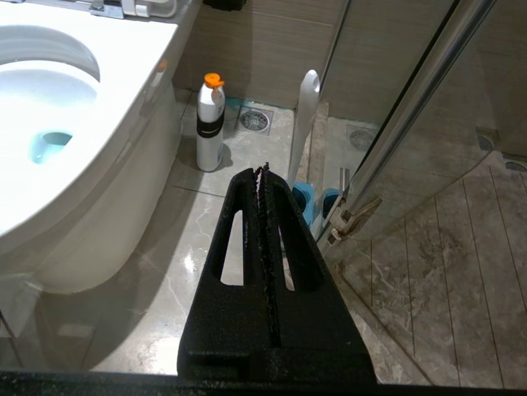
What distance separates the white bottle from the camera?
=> That's 726 mm.
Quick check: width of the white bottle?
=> I'd put it at 58 mm.
